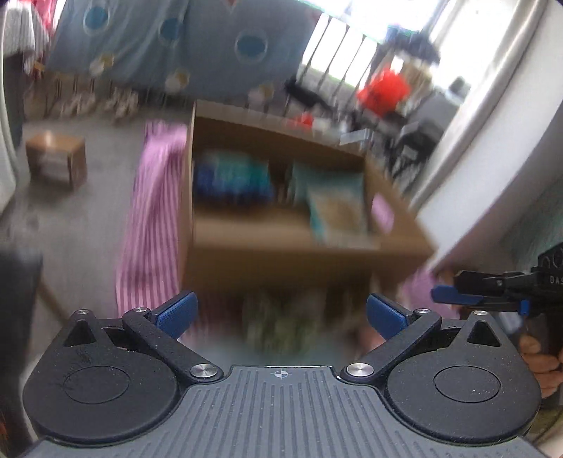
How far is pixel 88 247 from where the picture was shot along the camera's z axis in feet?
2.309

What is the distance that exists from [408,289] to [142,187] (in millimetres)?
476

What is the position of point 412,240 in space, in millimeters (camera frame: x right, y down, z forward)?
(210, 11, 394)

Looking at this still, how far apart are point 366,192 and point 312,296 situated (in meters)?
0.273

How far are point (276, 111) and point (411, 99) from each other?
102.4 centimetres

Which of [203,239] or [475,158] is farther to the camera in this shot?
[475,158]

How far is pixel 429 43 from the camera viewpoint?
106.1 centimetres

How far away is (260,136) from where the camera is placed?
1.399ft

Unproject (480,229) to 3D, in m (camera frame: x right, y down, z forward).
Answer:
(0.855, -0.018, 0.907)

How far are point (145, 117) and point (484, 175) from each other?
1.820 meters

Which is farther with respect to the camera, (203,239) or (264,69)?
(264,69)

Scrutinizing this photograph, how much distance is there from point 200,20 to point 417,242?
1607mm

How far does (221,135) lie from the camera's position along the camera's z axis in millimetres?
403

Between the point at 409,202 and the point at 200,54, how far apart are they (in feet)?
4.820

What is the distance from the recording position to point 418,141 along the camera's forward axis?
3.904ft

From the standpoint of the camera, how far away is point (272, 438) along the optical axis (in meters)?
0.040

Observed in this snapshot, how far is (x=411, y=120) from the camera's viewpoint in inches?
58.99

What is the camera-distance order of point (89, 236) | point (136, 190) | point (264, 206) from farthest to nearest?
point (89, 236) > point (264, 206) > point (136, 190)

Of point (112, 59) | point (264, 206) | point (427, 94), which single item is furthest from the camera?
point (427, 94)

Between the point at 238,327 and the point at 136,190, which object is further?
the point at 136,190

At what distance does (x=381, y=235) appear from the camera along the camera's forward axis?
45.7cm

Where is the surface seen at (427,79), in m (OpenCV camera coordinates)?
(1.160, -1.237, 1.625)

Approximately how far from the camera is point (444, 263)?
1046 mm
